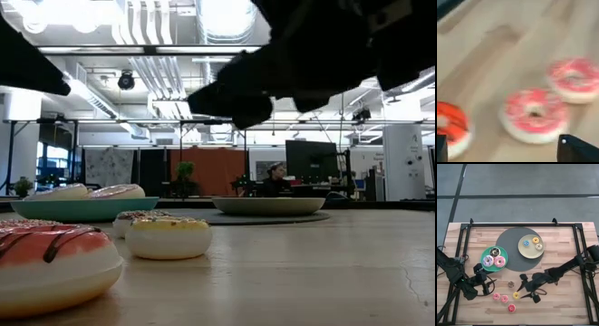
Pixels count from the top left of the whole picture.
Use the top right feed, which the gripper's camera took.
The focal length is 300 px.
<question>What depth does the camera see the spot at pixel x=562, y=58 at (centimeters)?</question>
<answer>30.6</answer>
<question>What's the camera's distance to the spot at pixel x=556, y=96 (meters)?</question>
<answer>0.238</answer>
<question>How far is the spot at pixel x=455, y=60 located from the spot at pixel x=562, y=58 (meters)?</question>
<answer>0.106</answer>
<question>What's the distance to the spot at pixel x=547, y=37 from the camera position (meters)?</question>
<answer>0.331</answer>
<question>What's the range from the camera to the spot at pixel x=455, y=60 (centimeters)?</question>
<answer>28.9</answer>
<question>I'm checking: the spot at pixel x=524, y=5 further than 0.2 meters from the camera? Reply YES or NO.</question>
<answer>YES</answer>
